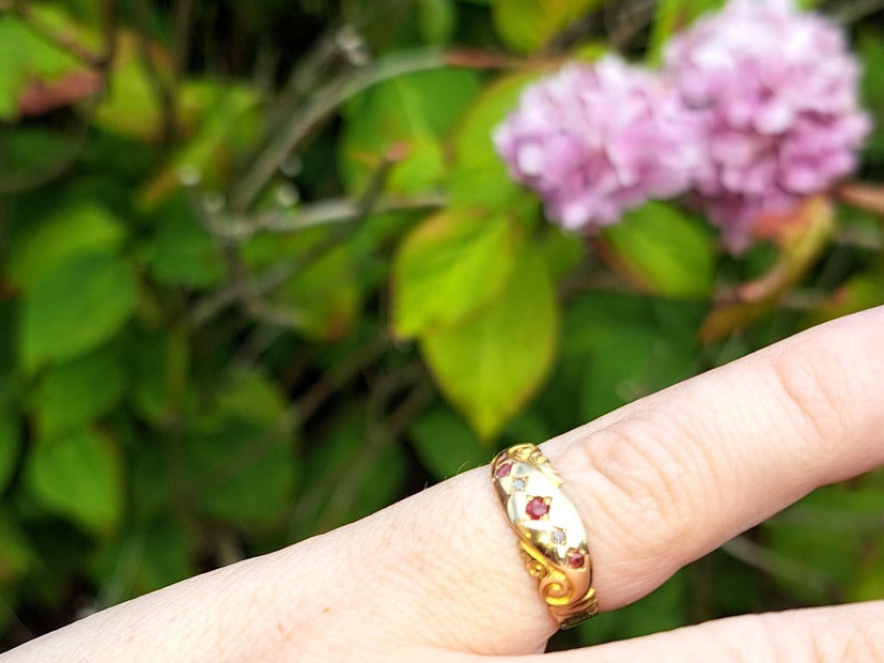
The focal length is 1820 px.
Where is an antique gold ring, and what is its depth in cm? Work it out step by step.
Position in the image: (546, 533)
Endpoints: (513, 448), (579, 623)
Span in pixels = sqrt((579 - 513)^2 + (623 - 448)^2) = 187 px
Physical span: about 1.8 cm
Depth = focal length * physical span / span in pixels = 1820 * 1.8 / 187 = 17.5 cm
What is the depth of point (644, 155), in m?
0.21
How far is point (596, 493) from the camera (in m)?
0.18
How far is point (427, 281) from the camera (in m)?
0.23
